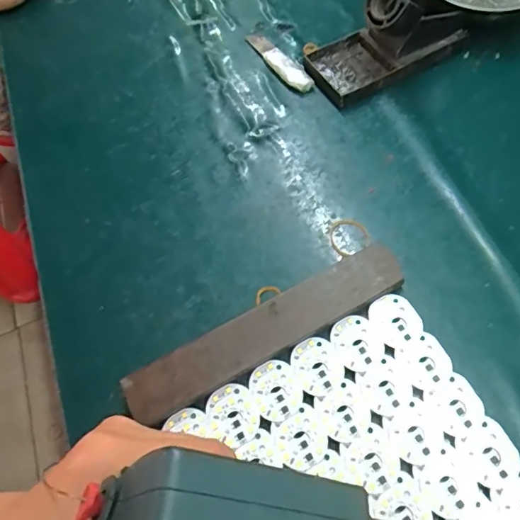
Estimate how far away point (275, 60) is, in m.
0.479
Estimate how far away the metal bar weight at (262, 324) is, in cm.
32.6
